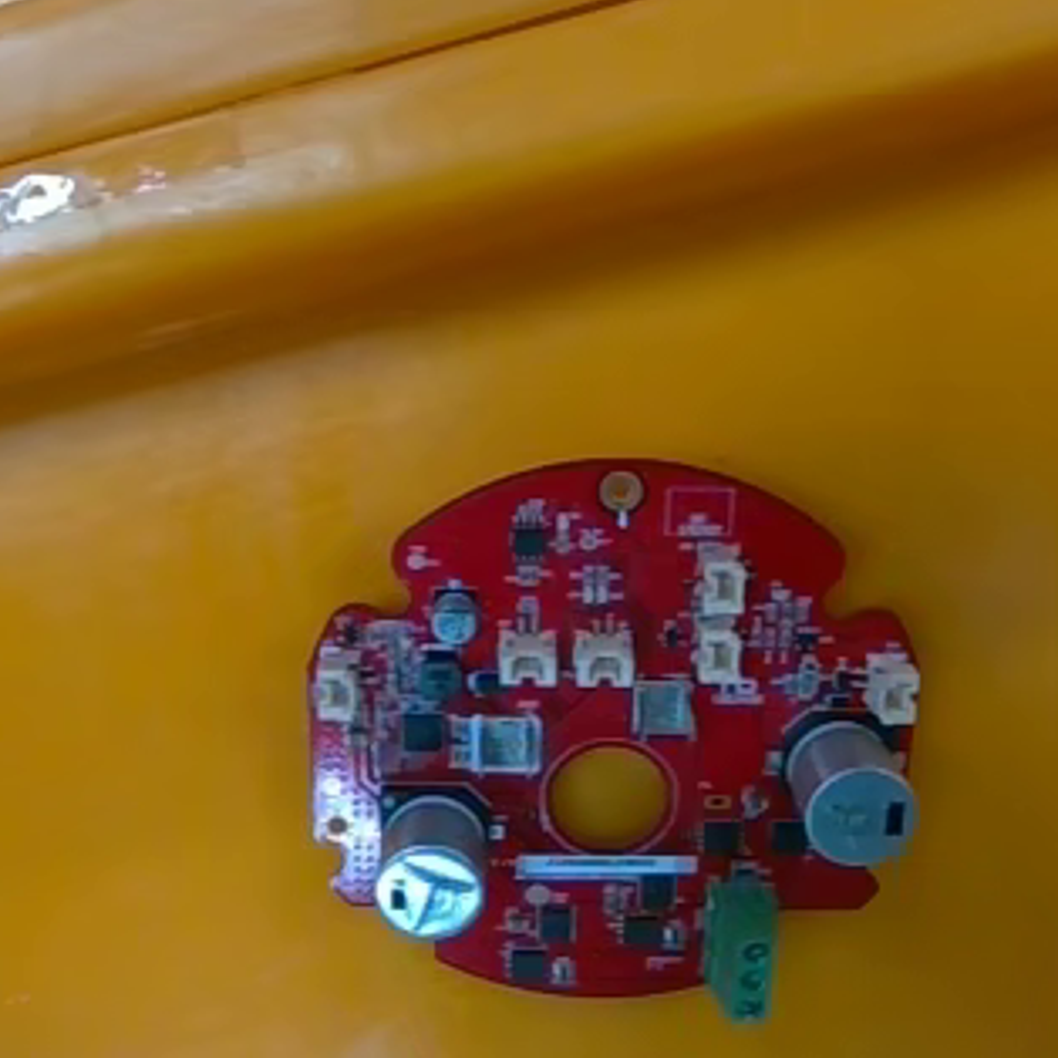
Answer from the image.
How wide is the round red circuit board where the fingers would close on it? (in cm) Leave out the unit.
8.6
Not the pixel distance, the real one: how far is the round red circuit board at x=611, y=736 from the yellow bin at x=11, y=763? (in cm) Leave out the unit.
9.5
Please report the distance between the lens and the yellow bin. (in cm) Leave out the unit.
21.0
